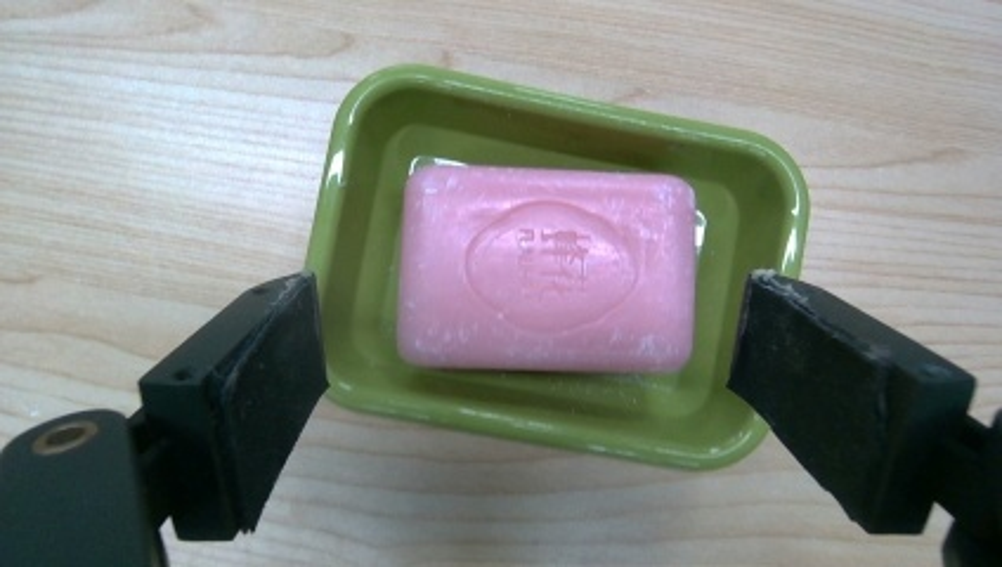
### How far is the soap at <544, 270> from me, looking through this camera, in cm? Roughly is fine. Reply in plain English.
The range from the camera to the soap at <544, 270> is 12 cm.

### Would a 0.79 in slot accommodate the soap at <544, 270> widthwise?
no

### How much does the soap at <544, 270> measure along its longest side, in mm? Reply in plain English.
The object referred to as the soap at <544, 270> is roughly 73 mm long.

